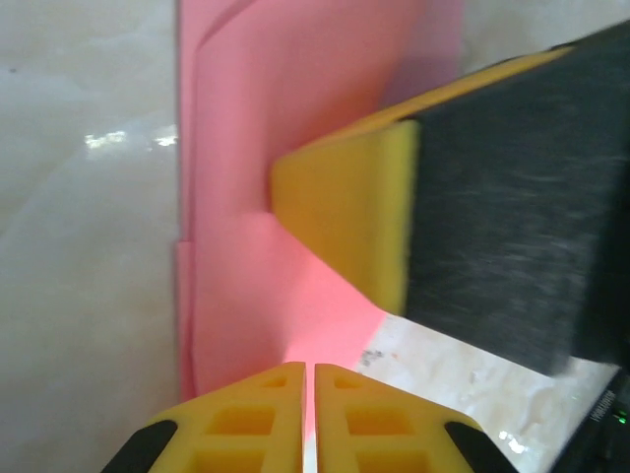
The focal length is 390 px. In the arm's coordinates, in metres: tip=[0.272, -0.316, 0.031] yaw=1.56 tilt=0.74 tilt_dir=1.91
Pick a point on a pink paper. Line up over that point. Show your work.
Pink paper: pixel (279, 73)
Where the gripper would land: (277, 357)
Gap right in the image ≈ 0.002 m
Gap up in the image ≈ 0.072 m
Image right, in the arm's axes = (cos(yaw), sin(yaw)) = (cos(1.56), sin(1.56)) = (0.011, 1.000)
Image up, in the arm's axes = (-sin(yaw), cos(yaw)) = (-1.000, 0.011)
Move = gap right · image right + gap up · image up = 0.002 · (0.011, 1.000) + 0.072 · (-1.000, 0.011) = (-0.072, 0.003) m
Target = tip + move = (0.272, -0.316) + (-0.072, 0.003) = (0.200, -0.313) m
Distance to move = √((-0.072)² + 0.003²) = 0.072 m
Lined up before the move (within 0.02 m)? 0.072 ≥ 0.02, so no
